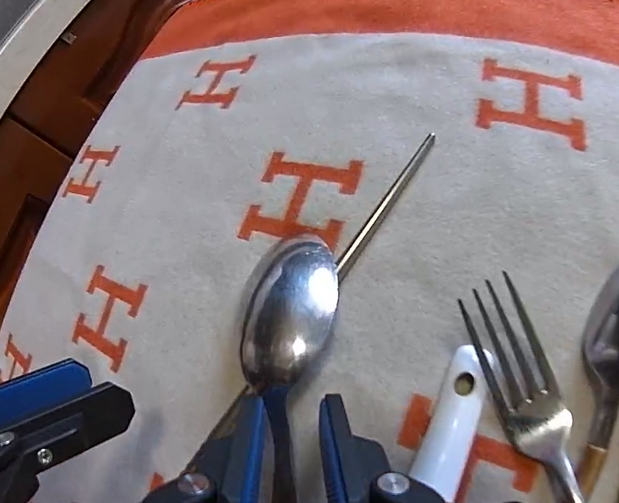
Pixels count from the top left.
Input: How far off is the cloth at <421, 111> from whoever took this picture?
Output: About 16.0 cm
Input: What's the depth to the thin metal stick at <388, 204>?
Output: About 14.8 cm
Input: What's the camera depth reading for the large spoon at <292, 309>?
Output: About 13.5 cm
Input: How far from the camera would you say the ceramic spoon at <447, 422> is?
Output: About 10.5 cm
Input: What distance separates point <2, 175> from the camera?
Output: About 28.6 cm
Input: What is the distance between the camera and the fork at <542, 424>?
Output: About 9.8 cm
Input: Ranking point <21, 352> and point <594, 333> by distance from the camera, which comes out farther?
Output: Point <21, 352>
